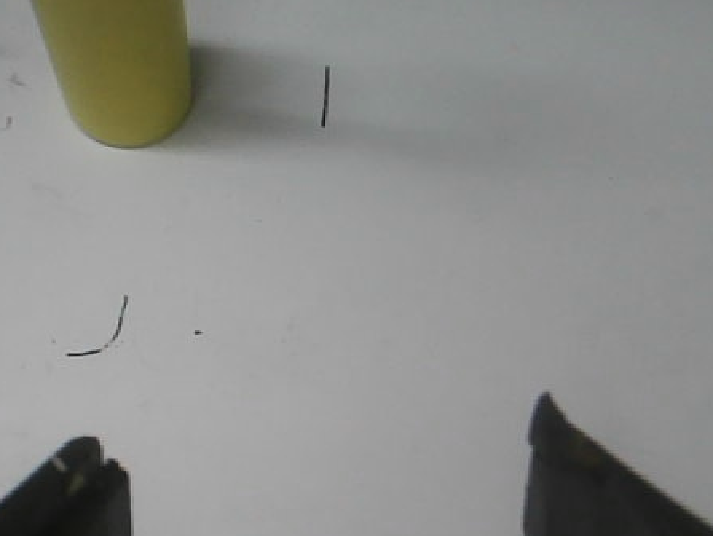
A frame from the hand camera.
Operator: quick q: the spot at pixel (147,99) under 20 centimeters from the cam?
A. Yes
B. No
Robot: B
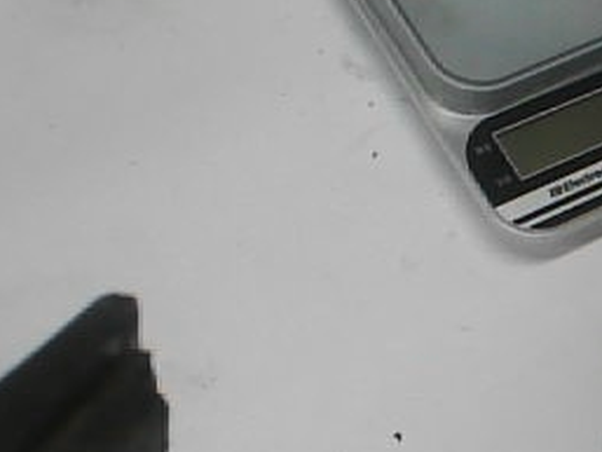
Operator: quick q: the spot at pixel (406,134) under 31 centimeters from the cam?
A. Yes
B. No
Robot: B
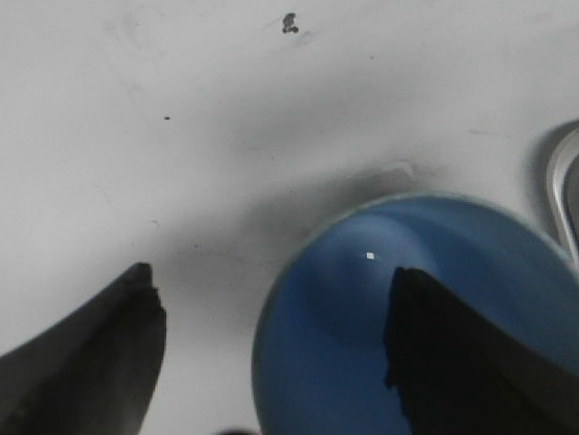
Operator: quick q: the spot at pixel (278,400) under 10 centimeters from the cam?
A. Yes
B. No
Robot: B
